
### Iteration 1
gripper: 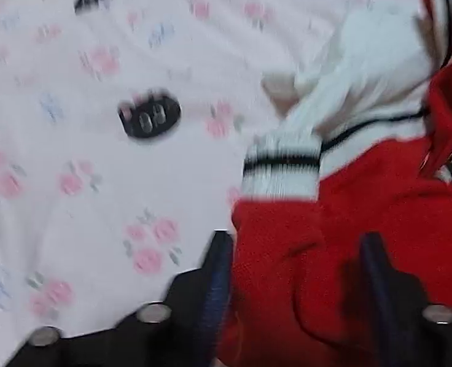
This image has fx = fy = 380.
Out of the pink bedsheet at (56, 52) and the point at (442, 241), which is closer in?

point at (442, 241)

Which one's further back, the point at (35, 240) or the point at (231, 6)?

point at (231, 6)

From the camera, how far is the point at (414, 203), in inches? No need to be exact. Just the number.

6


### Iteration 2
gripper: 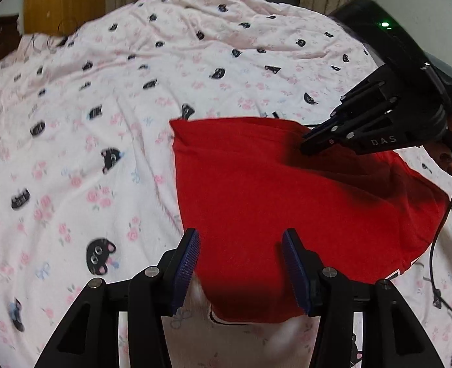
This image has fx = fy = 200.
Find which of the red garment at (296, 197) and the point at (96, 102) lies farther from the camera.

point at (96, 102)

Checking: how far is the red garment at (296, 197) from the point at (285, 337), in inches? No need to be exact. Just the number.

4

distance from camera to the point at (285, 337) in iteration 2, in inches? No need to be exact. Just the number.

4


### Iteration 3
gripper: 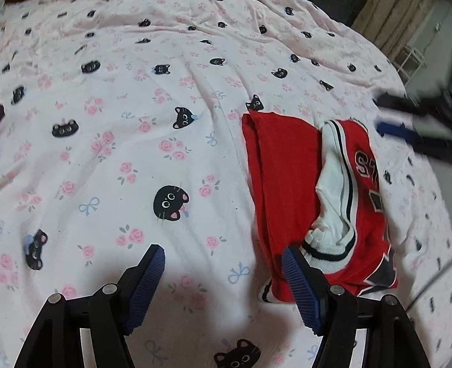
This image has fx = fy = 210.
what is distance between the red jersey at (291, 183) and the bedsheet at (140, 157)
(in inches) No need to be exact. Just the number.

5

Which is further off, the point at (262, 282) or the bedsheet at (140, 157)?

bedsheet at (140, 157)

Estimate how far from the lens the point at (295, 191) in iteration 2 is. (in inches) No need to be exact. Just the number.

6

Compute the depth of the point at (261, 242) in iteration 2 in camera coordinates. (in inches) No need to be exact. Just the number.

5

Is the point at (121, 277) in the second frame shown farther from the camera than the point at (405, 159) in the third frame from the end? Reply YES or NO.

NO

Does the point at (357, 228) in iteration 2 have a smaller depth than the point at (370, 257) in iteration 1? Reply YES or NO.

NO

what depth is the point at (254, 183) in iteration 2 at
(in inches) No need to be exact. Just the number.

7

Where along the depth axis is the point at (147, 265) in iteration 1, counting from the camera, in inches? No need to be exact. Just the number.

6

